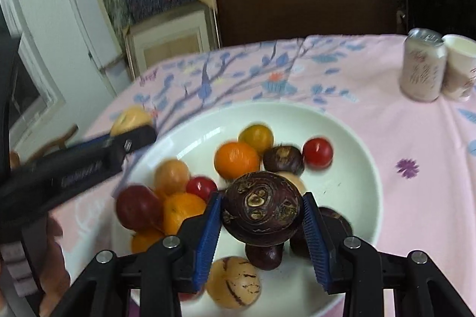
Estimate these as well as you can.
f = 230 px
**Question:** A tray lid slides in from the camera's right side. Which is hidden last: the paper cup or the orange seen at (237, 159)?
**Answer:** the orange

**Question:** Suppose a person claims the dark brown fruit seen at (262, 206) is closer to the lens than the orange seen at (237, 159). Is that person wrong or right?
**Answer:** right

**Question:** If the two objects were actually the same size, which would look smaller in the image, the paper cup or the dark brown fruit seen at (262, 206)?
**Answer:** the paper cup

**Question:** If the paper cup were packed so it is in the same image column as the orange seen at (237, 159), would that mean pushing it left?
**Answer:** yes

